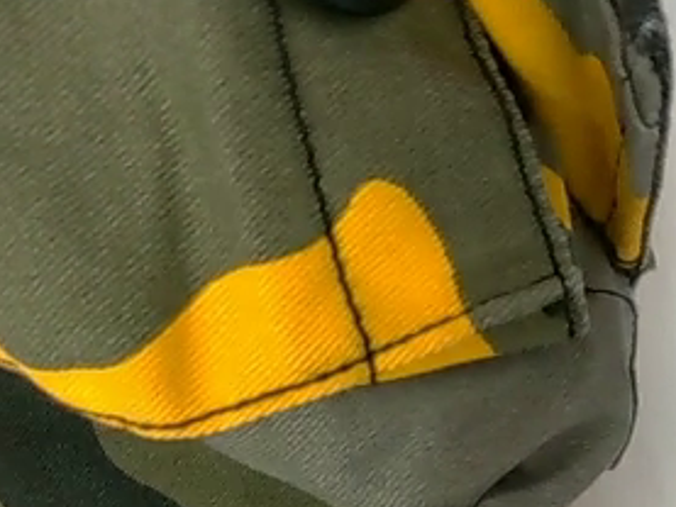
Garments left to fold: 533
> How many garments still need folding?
There are 533 garments left to fold.
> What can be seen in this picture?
A stitched camouflage-style cloth item against a pale background, with part of a dark object at the top edge.
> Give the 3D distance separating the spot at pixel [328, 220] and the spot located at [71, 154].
2.6 centimeters.
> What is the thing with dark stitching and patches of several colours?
A piece of patterned fabric
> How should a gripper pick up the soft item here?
Pinch a thick fold or hemmed edge firmly and lift slowly, since it will bend and sag.
